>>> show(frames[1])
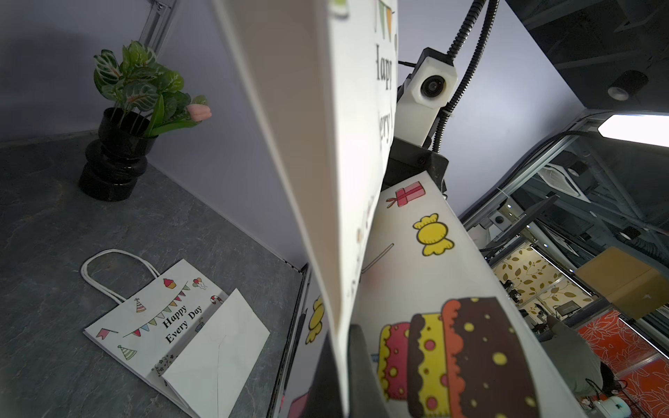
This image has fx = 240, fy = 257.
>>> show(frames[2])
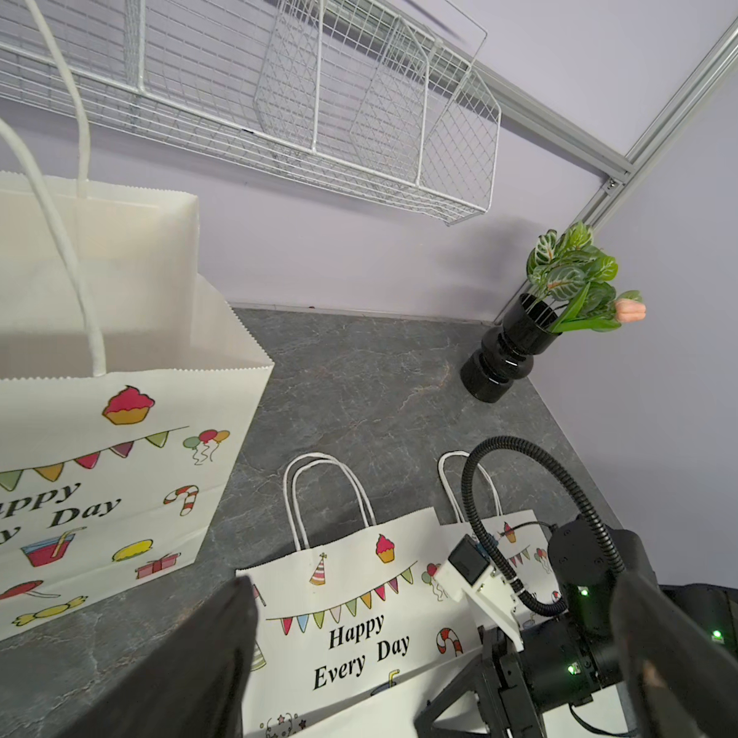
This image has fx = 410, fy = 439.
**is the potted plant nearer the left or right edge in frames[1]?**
left

